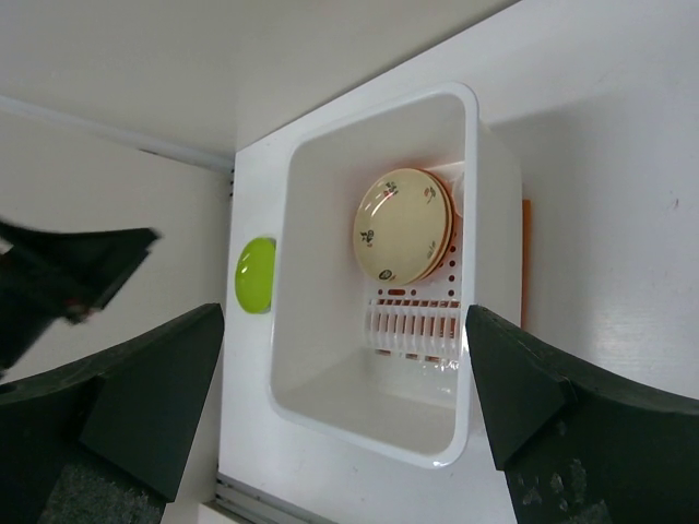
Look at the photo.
The depth at point (126, 483) is nine centimetres.
Point (530, 271) is at a depth of forty-nine centimetres.
Along the camera's viewing axis, point (581, 69) is forty-eight centimetres out.
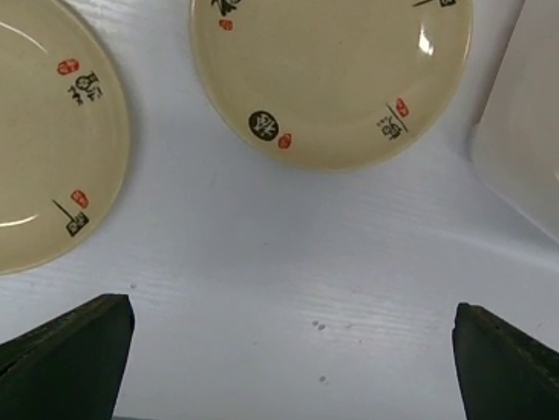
The depth at point (339, 334) is thirty-nine centimetres.
Point (467, 201) is at a depth of thirty-eight centimetres.
Along the camera's viewing axis, point (556, 98) is twenty-six centimetres out.
